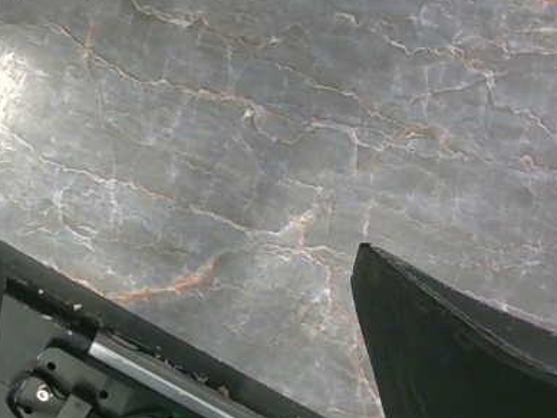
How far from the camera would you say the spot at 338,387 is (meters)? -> about 0.421 m
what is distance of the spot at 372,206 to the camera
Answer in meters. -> about 0.387 m
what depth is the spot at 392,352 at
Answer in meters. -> about 0.127 m
